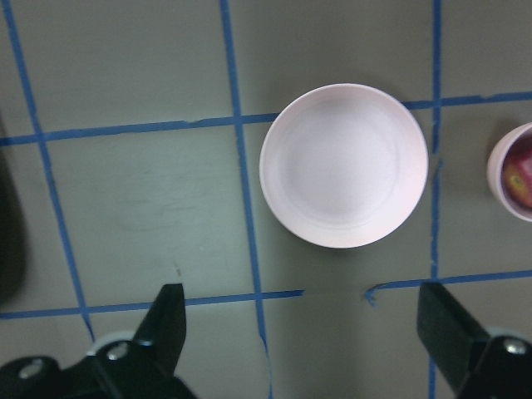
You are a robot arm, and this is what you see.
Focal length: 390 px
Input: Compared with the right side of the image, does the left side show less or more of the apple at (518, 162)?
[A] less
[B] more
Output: [A]
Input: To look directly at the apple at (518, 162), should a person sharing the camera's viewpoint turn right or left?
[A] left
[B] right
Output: [B]
